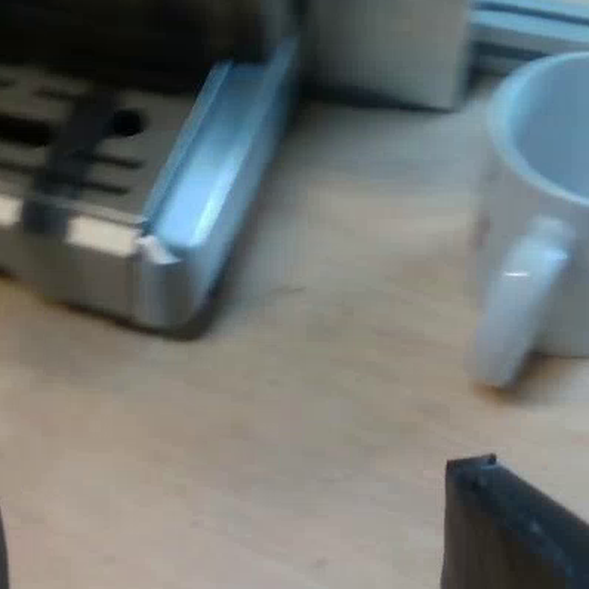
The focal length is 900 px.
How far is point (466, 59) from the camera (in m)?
0.443
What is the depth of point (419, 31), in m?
0.438
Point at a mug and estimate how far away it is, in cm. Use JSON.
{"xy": [579, 225], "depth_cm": 31.9}
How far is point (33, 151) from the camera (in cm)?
40.3
